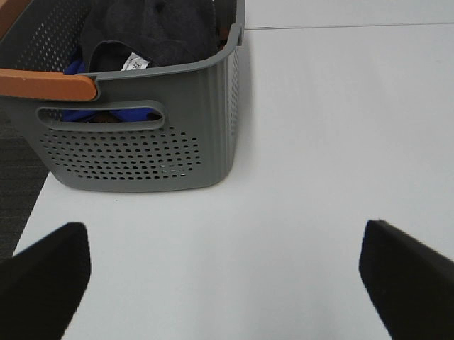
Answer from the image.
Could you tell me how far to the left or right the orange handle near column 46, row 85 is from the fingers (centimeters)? left: 14.8
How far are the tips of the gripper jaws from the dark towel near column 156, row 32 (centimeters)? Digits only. 44.4
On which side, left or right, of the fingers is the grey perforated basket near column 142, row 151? left
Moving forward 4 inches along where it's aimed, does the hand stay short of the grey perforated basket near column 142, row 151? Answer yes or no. Yes
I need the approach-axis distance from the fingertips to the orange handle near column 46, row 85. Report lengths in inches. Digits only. 7.8
